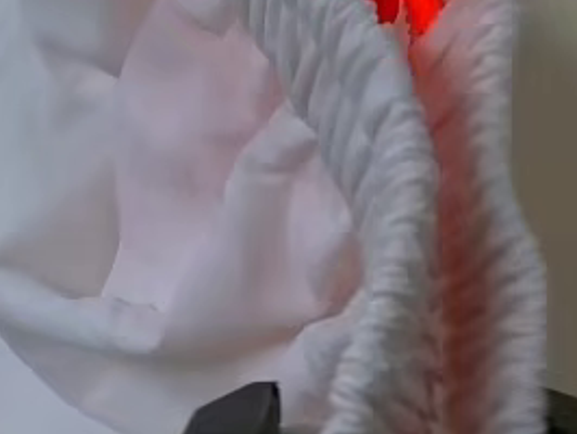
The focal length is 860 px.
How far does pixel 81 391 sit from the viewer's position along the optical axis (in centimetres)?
16.1

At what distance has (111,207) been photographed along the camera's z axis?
0.18 meters

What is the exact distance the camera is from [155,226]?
6.50 inches

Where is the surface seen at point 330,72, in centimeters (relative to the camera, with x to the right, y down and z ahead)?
(0.5, -1.5, 9.3)

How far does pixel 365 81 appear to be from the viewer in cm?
8.5

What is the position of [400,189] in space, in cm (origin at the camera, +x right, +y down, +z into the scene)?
(1.0, -0.2, 7.5)

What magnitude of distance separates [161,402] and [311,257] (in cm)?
4.4

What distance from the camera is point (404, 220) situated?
0.07m

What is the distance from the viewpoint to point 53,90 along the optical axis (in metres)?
0.21

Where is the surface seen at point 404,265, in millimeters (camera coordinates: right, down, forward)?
(10, 4, 72)

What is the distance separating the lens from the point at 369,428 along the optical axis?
7.0 cm

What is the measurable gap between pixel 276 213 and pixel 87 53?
8.5 centimetres

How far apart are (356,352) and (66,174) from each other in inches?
5.23

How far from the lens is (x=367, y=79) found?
8.5 centimetres

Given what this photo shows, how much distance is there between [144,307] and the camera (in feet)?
0.51
